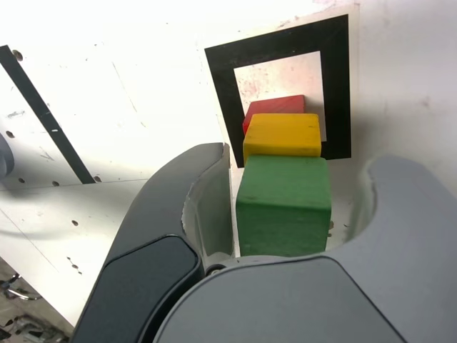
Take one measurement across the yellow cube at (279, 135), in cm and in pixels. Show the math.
True size ≈ 4.0 cm
Edges: (244, 138), (319, 132)
Size in pixels = √((319 − 244)² + (138 − 132)²) = 75 px
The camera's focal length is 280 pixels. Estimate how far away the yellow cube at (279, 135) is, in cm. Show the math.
Distance = focal length × true size / size in pixels = 280 × 4.0 / 75 = 14.9 cm
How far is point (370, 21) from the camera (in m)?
0.172
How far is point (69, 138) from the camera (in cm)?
28.5
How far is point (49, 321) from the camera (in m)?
2.681
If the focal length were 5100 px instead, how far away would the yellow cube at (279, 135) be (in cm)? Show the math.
Distance = focal length × true size / size in pixels = 5100 × 4.0 / 75 = 272.0 cm
